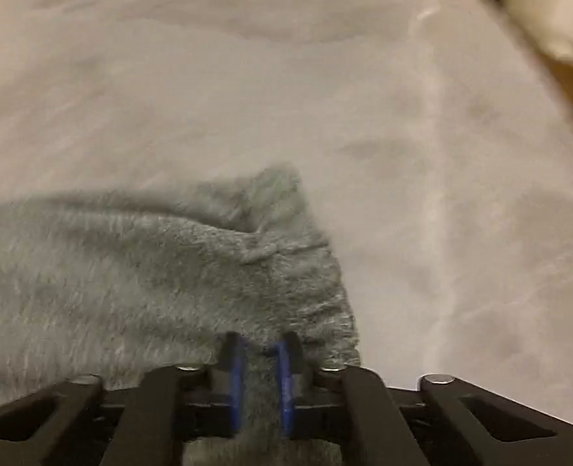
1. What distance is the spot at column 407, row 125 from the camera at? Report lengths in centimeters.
Approx. 28.0 cm
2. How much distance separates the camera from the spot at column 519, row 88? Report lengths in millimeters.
Approx. 320 mm
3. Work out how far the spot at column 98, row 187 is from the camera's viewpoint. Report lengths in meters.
Approx. 0.232 m
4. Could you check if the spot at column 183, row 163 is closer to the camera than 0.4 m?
Yes
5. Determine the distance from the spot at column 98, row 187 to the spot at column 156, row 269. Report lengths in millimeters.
Approx. 104 mm
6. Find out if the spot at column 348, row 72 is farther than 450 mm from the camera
No
